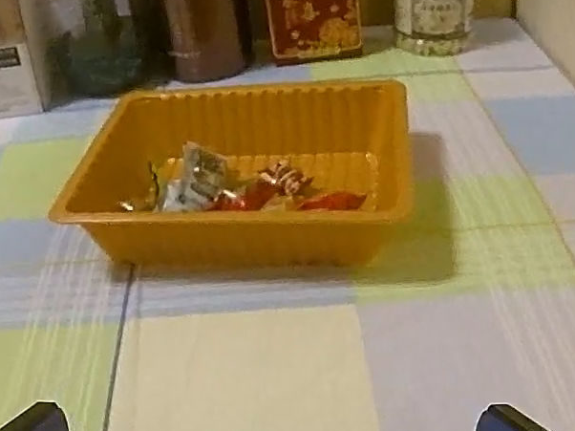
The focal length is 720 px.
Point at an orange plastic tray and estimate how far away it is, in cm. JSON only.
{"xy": [346, 135], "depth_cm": 65.3}
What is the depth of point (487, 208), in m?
0.58
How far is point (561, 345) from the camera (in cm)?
45.0
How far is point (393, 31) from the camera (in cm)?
87.9
